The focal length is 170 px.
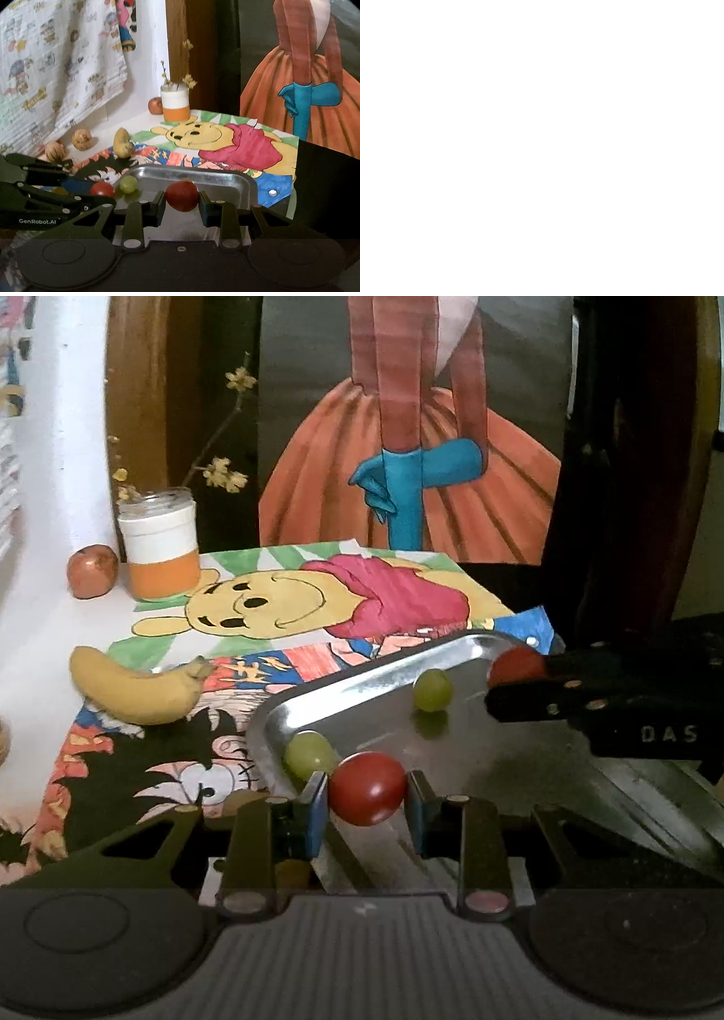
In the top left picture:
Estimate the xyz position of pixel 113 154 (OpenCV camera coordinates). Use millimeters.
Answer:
(-147, -1, 342)

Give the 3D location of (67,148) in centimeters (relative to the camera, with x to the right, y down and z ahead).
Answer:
(-31.1, -1.9, 38.2)

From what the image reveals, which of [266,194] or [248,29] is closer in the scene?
[266,194]

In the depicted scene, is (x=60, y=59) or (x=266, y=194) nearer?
(x=266, y=194)

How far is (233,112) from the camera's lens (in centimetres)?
69.0

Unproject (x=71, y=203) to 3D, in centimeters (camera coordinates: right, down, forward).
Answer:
(-9.9, 4.4, 12.3)

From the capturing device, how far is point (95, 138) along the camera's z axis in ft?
1.381

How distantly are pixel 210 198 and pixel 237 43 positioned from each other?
611mm

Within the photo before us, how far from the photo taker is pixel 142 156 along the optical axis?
0.326 metres

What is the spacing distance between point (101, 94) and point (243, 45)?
53.5 centimetres

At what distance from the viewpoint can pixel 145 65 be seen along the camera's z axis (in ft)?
1.711

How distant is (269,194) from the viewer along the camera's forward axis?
196 millimetres

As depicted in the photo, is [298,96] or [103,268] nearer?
[103,268]

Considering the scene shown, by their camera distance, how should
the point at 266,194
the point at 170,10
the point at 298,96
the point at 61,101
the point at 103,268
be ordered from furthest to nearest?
the point at 298,96, the point at 170,10, the point at 61,101, the point at 266,194, the point at 103,268

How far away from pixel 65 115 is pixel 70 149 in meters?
0.091

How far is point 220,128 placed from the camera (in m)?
0.417

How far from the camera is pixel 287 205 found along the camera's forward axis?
0.176 meters

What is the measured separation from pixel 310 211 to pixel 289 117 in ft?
1.592

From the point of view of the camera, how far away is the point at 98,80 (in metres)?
0.379

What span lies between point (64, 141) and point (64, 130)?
3.8 cm

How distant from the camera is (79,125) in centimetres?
40.5

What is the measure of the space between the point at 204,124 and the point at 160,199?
0.361m

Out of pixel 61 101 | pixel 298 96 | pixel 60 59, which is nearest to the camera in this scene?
pixel 60 59
